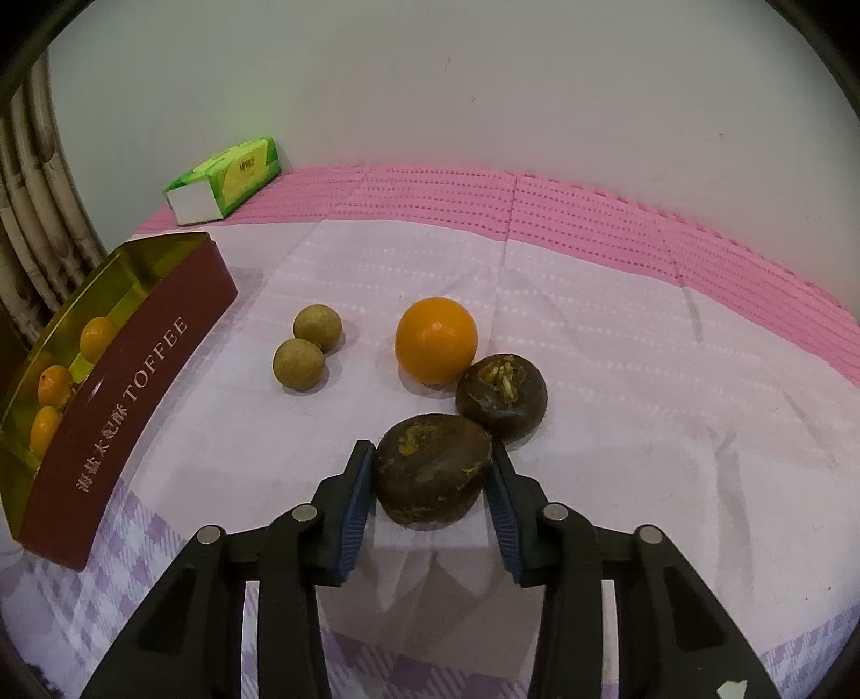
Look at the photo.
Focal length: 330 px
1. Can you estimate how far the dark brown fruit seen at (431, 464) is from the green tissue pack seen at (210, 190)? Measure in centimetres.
~36.9 cm
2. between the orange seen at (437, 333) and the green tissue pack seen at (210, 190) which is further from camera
the green tissue pack
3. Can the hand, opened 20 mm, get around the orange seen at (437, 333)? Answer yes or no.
no
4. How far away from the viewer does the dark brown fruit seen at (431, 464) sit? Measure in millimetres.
~94 mm
